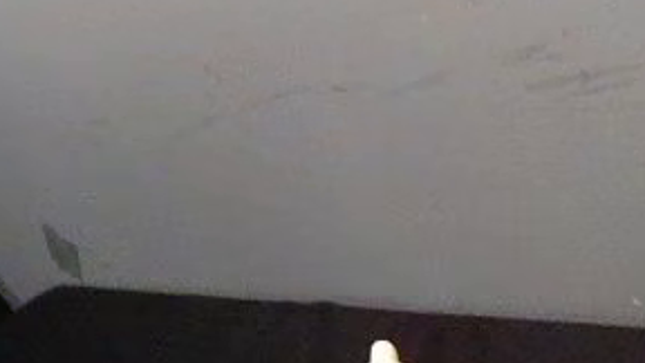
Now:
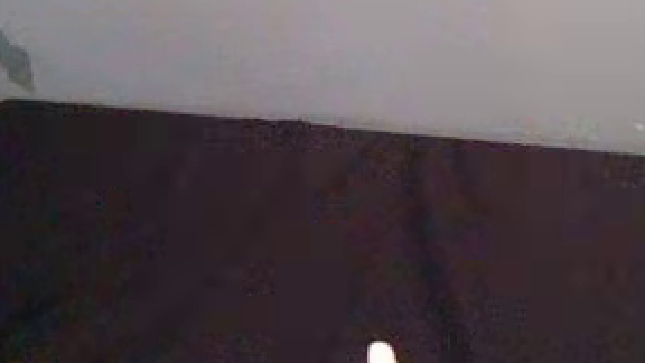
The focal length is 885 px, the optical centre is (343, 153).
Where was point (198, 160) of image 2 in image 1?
[239, 345]
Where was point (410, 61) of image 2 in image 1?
[425, 249]
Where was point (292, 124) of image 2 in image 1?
[323, 306]
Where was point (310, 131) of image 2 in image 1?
[340, 312]
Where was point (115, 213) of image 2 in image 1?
out of view
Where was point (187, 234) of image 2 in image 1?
out of view
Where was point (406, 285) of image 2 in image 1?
out of view
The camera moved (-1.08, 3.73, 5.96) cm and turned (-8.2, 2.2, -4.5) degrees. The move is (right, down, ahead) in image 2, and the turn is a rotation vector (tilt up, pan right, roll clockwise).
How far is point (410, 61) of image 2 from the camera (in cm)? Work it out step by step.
Match in image 1: (425, 249)
Lens distortion: small
Corrected for the turn = (425, 249) rotated by (8.2, -2.2, 4.5) degrees = (388, 127)
Parallax in y = 127 - 61 = 66 px
Pixels from centre = 127 - 153 = -26 px
Depth = (focal length × move down - pixels from centre × move ahead) / parallax = (885 × 3.73 - (-26) × 5.96) / 66 = (3301.05 - (-154.96)) / 66 = 3456.01 / 66 = 52.4 cm
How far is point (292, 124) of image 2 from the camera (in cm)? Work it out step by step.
Match in image 1: (323, 306)
Lens distortion: small
Corrected for the turn = (323, 306) rotated by (8.2, -2.2, 4.5) degrees = (283, 175)
Parallax in y = 175 - 124 = 51 px
Pixels from centre = 175 - 153 = 22 px
Depth = (focal length × move down - pixels from centre × move ahead) / parallax = (885 × 3.73 - 22 × 5.96) / 51 = (3301.05 - 131.12) / 51 = 3169.93 / 51 = 62.2 cm
